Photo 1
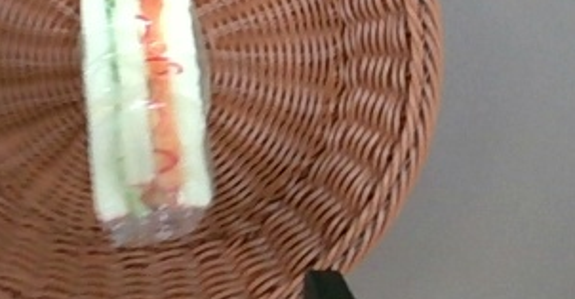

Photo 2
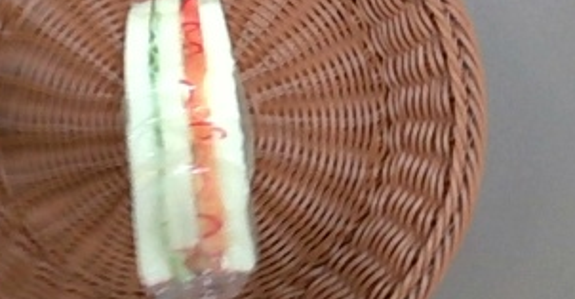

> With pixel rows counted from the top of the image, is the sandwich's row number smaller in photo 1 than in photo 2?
yes
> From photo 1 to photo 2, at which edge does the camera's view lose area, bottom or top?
bottom
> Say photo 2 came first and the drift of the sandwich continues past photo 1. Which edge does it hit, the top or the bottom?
the top
